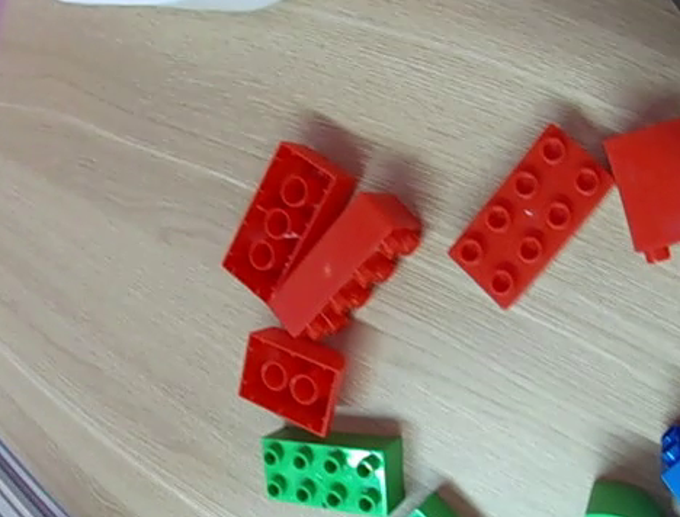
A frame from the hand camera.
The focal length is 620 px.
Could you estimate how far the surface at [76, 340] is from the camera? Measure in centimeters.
about 36.9 cm
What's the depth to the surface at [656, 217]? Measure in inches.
about 7.0 in
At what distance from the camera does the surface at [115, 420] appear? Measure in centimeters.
about 35.6 cm
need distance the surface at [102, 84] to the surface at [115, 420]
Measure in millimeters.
about 210 mm
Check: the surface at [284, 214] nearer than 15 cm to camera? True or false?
false
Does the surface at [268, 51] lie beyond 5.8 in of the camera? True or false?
true
